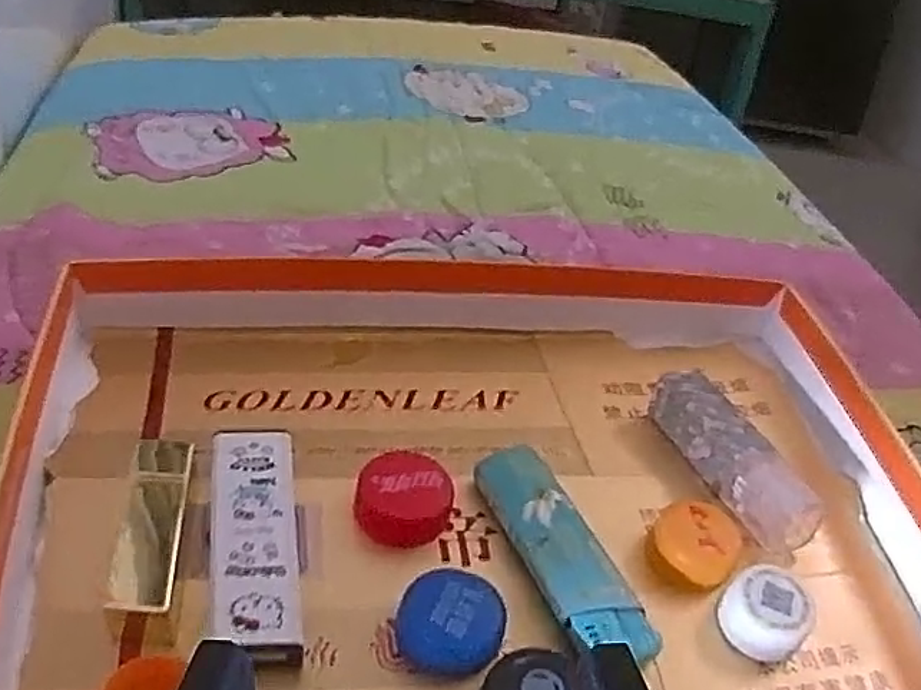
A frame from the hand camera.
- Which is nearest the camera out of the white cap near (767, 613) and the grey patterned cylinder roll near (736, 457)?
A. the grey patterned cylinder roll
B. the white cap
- B.
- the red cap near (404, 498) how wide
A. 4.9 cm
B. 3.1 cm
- B.
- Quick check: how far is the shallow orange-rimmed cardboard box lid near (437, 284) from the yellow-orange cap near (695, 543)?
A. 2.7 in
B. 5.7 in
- B.
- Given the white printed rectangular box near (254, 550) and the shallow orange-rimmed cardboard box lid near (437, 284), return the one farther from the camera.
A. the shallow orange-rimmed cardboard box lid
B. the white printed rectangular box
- A.
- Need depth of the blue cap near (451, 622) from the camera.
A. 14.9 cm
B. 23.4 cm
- B.
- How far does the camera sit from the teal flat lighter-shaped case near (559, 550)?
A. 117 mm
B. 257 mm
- B.
